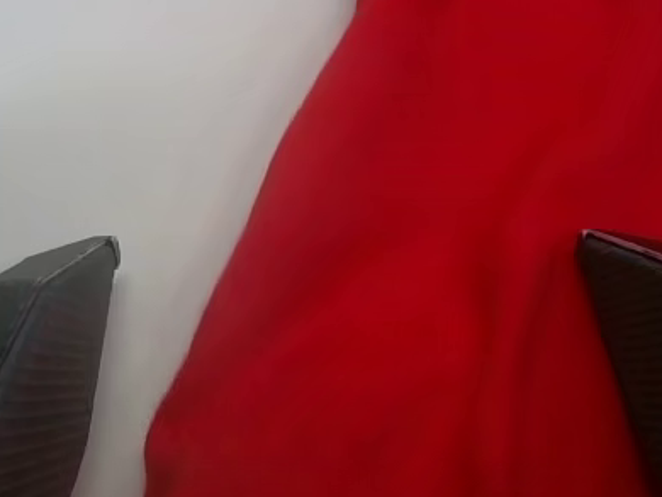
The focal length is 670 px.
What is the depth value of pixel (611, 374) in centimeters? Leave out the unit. 9.3
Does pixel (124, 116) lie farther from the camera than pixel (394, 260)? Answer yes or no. yes
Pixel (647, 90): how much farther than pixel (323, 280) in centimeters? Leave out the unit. 2.1
